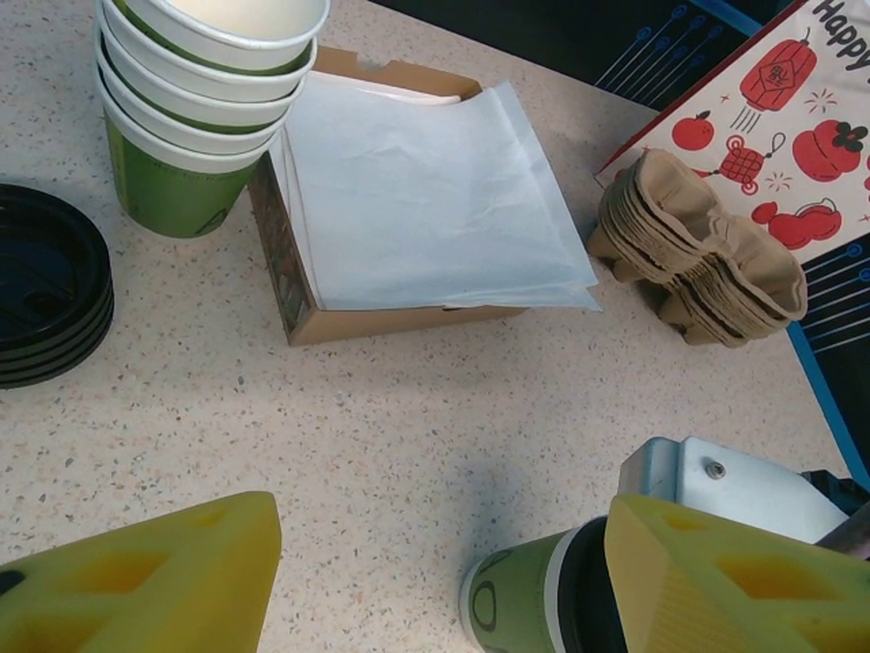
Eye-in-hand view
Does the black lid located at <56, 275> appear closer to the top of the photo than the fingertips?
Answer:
Yes.
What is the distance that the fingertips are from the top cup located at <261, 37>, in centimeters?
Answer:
Close to 21.3 centimeters.
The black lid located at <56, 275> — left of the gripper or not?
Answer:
yes
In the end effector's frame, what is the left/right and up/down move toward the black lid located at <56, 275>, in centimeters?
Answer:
The gripper should go 19.3 centimeters left and 2.3 centimeters down.
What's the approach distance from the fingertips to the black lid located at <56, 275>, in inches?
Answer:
6.8 inches forward.
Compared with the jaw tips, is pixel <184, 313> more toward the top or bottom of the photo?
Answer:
Pixel <184, 313> is closer to the top edge than the jaw tips.
